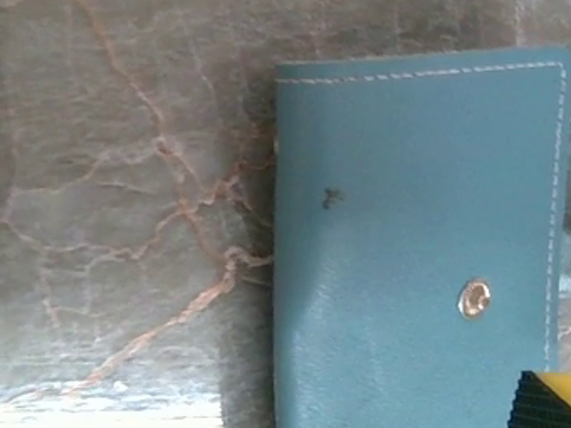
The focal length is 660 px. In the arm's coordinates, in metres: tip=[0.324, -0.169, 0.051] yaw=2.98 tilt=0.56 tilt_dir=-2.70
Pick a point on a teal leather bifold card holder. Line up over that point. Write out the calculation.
Teal leather bifold card holder: at (424, 165)
Where the gripper would land: (141, 311)
Gap right in the picture: about 0.053 m
Gap up in the picture: about 0.027 m
Picture right, in the arm's axes = (cos(yaw), sin(yaw)) = (cos(2.98), sin(2.98)) = (-0.987, 0.161)
Picture up, in the arm's axes = (-sin(yaw), cos(yaw)) = (-0.161, -0.987)
Move = gap right * picture right + gap up * picture up = 0.053 * (-0.987, 0.161) + 0.027 * (-0.161, -0.987) = (-0.057, -0.018) m
New position = tip + move = (0.324, -0.169) + (-0.057, -0.018) = (0.267, -0.187) m
Length of the move = sqrt((-0.057)^2 + (-0.018)^2) = 0.060 m
Lined up before moving (within 0.02 m)? 0.060 >= 0.02, so no
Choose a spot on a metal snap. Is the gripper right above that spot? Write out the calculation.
Metal snap: at (476, 296)
Where the gripper would land: (141, 311)
Gap right in the picture: about 0.069 m
Gap up in the picture: about -0.003 m
Picture right, in the arm's axes = (cos(yaw), sin(yaw)) = (cos(2.98), sin(2.98)) = (-0.987, 0.161)
Picture up, in the arm's axes = (-sin(yaw), cos(yaw)) = (-0.161, -0.987)
Move = gap right * picture right + gap up * picture up = 0.069 * (-0.987, 0.161) + (-0.003) * (-0.161, -0.987) = (-0.068, 0.014) m
New position = tip + move = (0.324, -0.169) + (-0.068, 0.014) = (0.256, -0.155) m
Length of the move = sqrt((-0.068)^2 + 0.014^2) = 0.069 m
Lined up (within 0.02 m)? 0.069 >= 0.02, so no
